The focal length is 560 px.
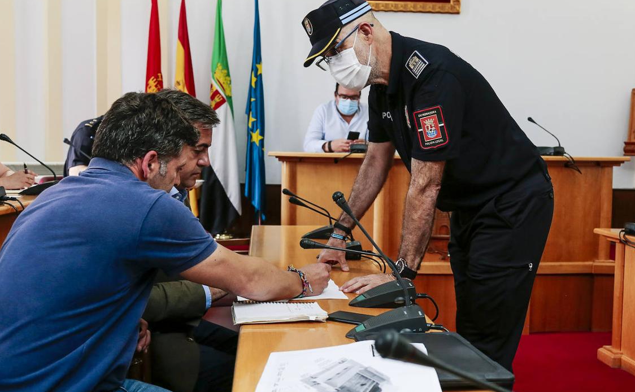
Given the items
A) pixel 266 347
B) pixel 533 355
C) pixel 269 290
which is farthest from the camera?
pixel 533 355

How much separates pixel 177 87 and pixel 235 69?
56 centimetres

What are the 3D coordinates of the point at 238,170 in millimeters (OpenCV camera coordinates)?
(-651, -206, 4561)

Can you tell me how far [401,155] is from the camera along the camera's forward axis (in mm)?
1804

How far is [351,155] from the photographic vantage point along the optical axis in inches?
125

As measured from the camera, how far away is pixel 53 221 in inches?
41.0

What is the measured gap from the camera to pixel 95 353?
3.50ft

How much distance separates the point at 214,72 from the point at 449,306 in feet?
8.44

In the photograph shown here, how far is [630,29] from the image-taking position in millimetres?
4924

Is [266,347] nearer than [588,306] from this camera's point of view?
Yes

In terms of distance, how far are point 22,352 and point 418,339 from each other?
718 millimetres

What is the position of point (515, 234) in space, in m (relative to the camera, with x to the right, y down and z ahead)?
(0.56, 0.11, 1.59)

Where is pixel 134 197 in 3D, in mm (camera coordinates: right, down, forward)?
(-350, 4, 1056)

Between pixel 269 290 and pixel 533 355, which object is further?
pixel 533 355

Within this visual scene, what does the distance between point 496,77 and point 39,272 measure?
451 centimetres

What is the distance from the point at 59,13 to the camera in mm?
4496

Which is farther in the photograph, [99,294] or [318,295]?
[318,295]

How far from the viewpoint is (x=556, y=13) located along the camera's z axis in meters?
4.86

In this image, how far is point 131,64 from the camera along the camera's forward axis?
462cm

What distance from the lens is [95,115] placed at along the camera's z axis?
4621mm

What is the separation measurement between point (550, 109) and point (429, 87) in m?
3.80

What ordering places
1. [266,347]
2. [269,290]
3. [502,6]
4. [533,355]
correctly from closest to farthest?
[266,347] → [269,290] → [533,355] → [502,6]

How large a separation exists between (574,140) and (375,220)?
106 inches
